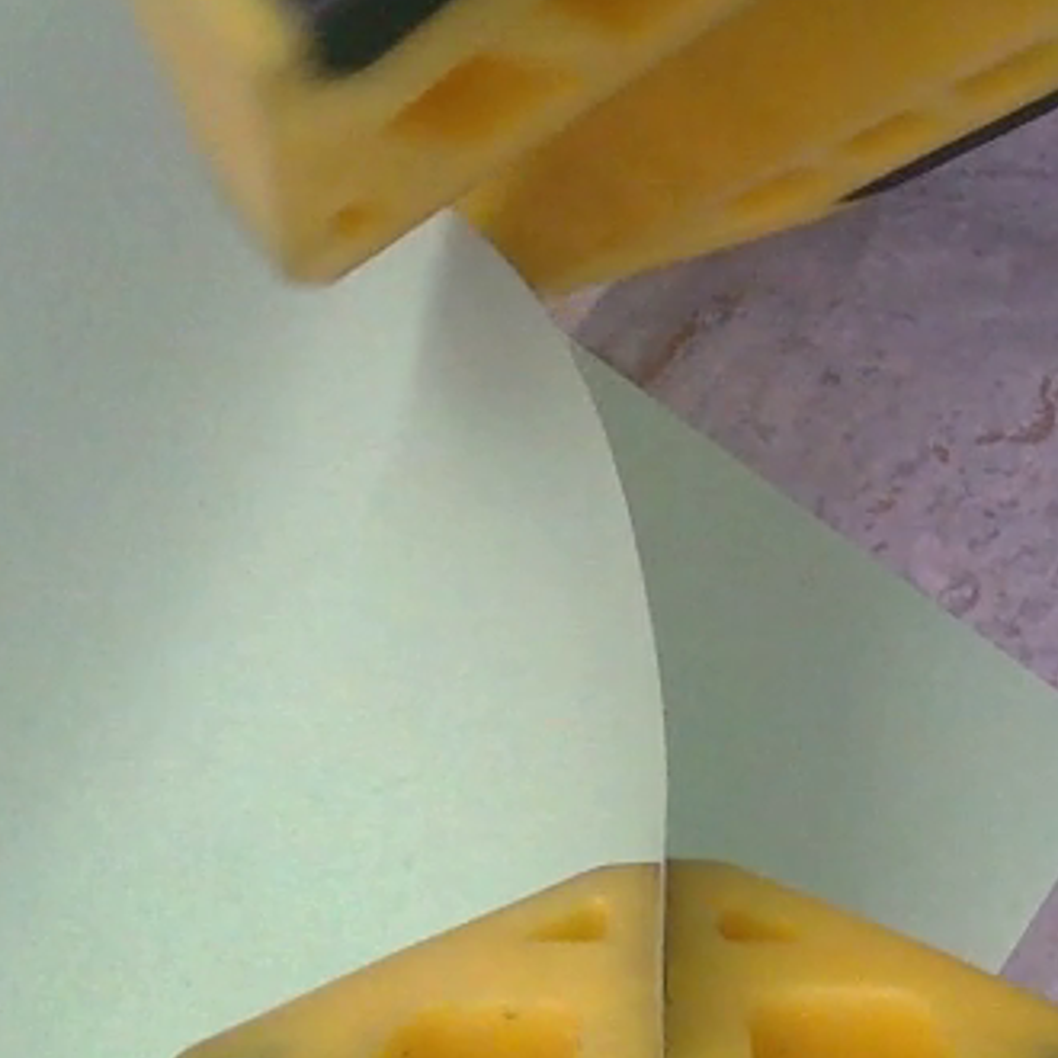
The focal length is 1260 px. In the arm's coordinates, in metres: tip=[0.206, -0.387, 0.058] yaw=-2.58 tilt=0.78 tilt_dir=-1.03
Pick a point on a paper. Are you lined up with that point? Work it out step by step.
Paper: at (142, 623)
Going straight down, the gripper lands at: (646, 925)
Gap right in the picture ~ -0.055 m
Gap up in the picture ~ 0.031 m
Picture right, in the arm's axes = (cos(yaw), sin(yaw)) = (cos(-2.58), sin(-2.58)) = (-0.846, -0.533)
Picture up, in the arm's axes = (-sin(yaw), cos(yaw)) = (0.533, -0.846)
Move = gap right * picture right + gap up * picture up = -0.055 * (-0.846, -0.533) + 0.031 * (0.533, -0.846) = (0.063, 0.003) m
Target = tip + move = (0.206, -0.387) + (0.063, 0.003) = (0.269, -0.384) m
Length of the move = sqrt(0.063**2 + 0.003**2) = 0.063 m
Lined up (within 0.02 m)? 0.063 >= 0.02, so no
